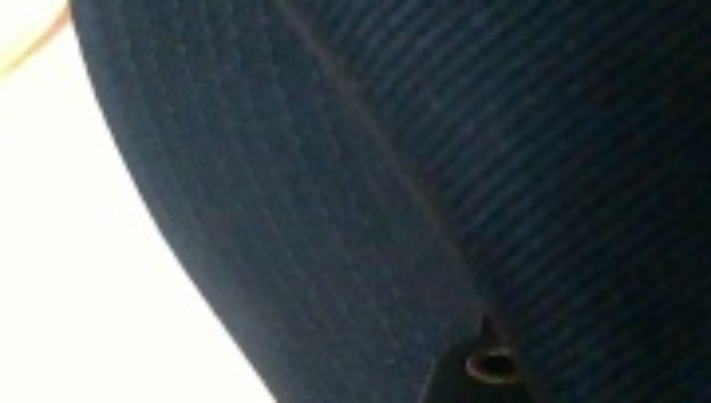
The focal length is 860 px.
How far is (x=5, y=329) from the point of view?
0.247 meters

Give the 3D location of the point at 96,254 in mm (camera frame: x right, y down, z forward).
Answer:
(-64, 14, 238)

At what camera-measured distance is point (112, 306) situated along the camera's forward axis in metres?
0.239

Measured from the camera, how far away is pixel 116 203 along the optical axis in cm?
23.4

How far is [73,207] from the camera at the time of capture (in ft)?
0.776

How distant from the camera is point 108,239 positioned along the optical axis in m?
0.236

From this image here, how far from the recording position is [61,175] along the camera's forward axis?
0.774 feet

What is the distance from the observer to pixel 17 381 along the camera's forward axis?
0.249m

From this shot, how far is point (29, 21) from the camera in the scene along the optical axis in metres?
0.230

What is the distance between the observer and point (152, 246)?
23.4 centimetres
